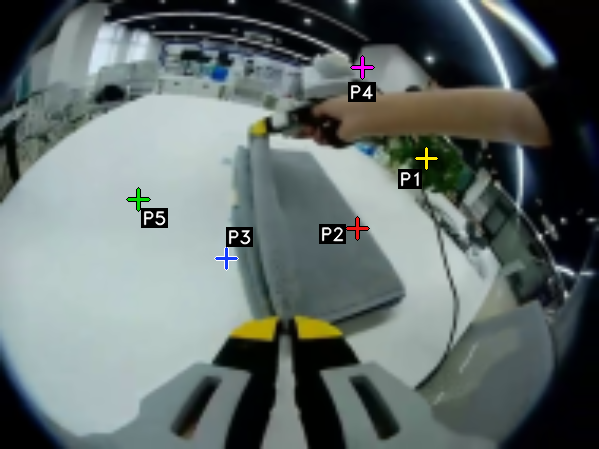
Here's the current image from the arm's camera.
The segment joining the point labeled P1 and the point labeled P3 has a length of 0.82 metres.
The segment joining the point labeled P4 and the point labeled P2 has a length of 4.20 metres.
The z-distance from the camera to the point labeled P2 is 0.26 metres.
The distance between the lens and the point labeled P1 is 0.65 metres.
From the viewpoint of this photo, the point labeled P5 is 0.18 metres away.
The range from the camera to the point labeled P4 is 2.78 metres.
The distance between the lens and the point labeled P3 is 0.17 metres.
